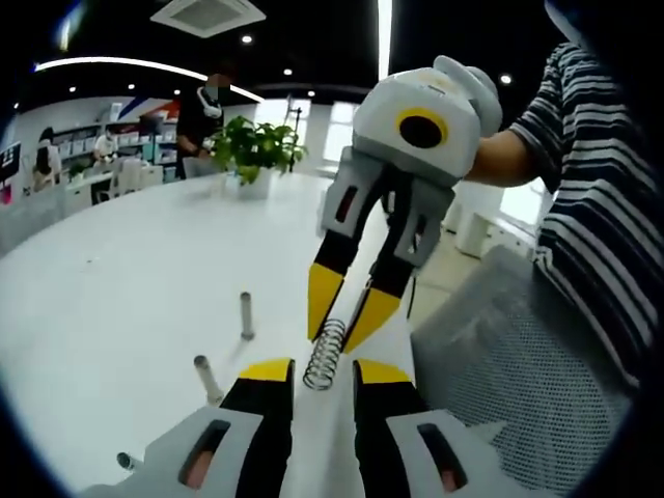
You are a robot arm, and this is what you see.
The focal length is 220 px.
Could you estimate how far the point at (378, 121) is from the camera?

~99mm

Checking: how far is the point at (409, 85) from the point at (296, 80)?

~4985mm

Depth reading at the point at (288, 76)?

~3393mm

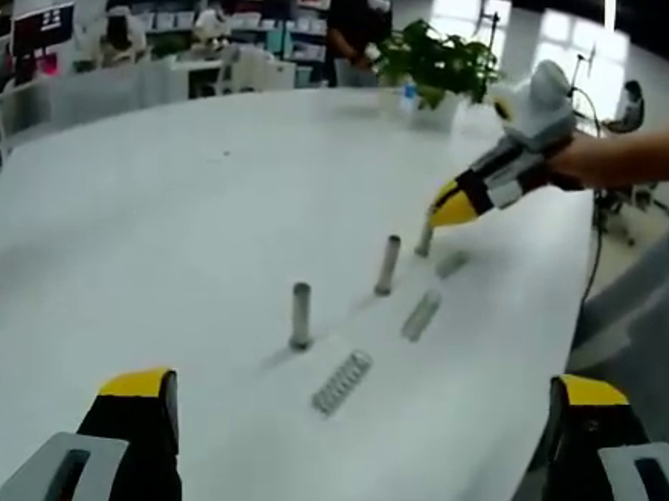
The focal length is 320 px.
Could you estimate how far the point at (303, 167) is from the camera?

~528mm

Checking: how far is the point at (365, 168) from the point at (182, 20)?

~4848mm

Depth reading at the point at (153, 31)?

~3306mm

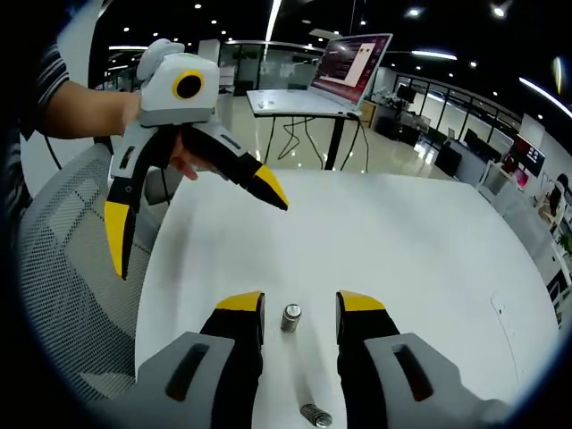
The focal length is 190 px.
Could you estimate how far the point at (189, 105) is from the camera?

~131mm

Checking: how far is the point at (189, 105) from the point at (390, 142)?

~5061mm

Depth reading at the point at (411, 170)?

~2947mm

